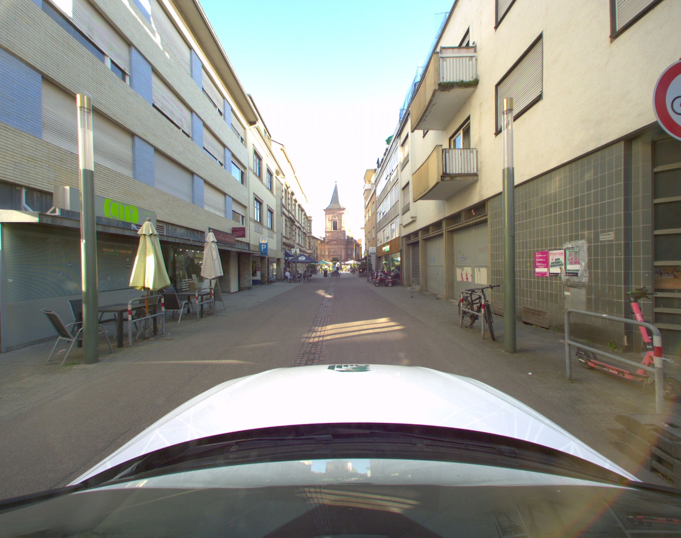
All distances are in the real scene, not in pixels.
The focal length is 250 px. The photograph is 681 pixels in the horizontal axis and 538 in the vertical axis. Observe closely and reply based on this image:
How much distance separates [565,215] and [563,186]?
0.62 m

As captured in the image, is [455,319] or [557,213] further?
[455,319]

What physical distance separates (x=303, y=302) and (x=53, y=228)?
25.8ft

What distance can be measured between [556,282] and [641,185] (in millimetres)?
2286

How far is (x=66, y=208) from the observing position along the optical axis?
5402mm

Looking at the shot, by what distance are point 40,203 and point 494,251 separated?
11606 mm

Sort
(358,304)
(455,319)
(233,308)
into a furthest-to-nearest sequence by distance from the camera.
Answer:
(358,304) → (233,308) → (455,319)

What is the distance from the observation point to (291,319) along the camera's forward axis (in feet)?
25.0

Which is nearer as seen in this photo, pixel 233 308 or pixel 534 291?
pixel 534 291

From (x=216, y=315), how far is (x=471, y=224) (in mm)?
9925

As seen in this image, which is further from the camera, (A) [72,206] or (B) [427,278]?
(B) [427,278]

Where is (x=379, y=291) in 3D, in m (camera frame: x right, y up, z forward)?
(2.23, -1.52, 16.57)

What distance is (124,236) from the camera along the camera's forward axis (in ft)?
22.7

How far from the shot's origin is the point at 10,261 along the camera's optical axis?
4.96 meters

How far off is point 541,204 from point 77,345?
424 inches

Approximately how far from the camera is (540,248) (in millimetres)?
6180

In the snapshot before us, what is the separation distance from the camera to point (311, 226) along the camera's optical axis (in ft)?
189

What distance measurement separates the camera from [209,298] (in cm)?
896

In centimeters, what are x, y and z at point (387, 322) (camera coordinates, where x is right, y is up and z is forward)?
(119, -152, 716)

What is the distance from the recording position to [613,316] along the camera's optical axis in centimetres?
291

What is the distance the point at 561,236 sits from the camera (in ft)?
18.3

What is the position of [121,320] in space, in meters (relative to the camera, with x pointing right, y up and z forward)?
(-4.45, -1.05, 5.06)

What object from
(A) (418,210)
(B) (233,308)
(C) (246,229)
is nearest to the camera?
(B) (233,308)
